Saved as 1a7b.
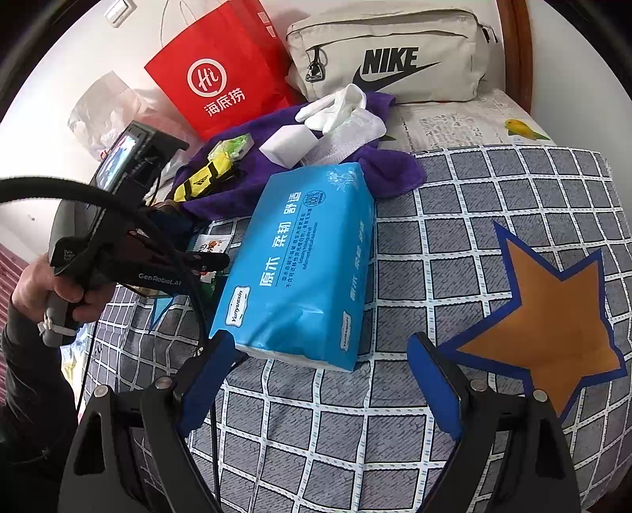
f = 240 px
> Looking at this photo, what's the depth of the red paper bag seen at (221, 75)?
0.297 meters
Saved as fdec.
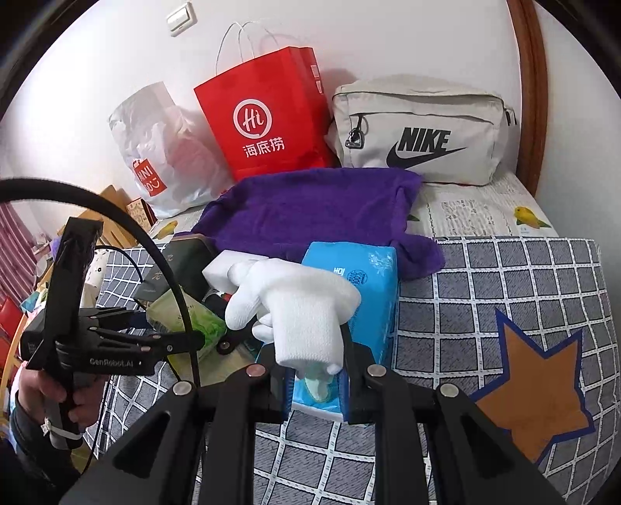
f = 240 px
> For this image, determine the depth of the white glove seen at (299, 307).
0.103 meters
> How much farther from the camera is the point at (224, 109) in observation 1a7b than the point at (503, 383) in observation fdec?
0.222 meters
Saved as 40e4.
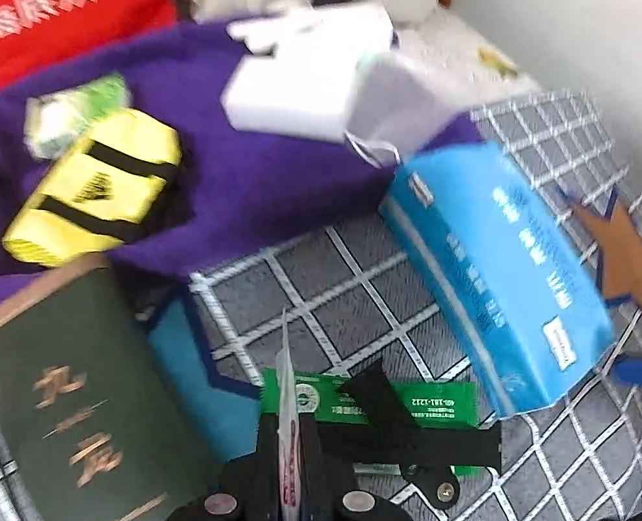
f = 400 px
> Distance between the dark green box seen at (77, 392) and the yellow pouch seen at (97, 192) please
0.121 meters
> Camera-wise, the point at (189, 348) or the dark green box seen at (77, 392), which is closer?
The dark green box seen at (77, 392)
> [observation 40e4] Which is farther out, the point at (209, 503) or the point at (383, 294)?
The point at (383, 294)
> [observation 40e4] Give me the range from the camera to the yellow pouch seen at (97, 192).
0.201 meters
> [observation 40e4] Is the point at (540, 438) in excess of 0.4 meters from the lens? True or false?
False
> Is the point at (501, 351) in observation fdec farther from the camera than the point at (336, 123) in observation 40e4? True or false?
False
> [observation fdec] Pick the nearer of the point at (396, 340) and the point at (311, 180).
The point at (396, 340)
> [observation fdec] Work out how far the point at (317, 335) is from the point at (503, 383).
0.186 meters
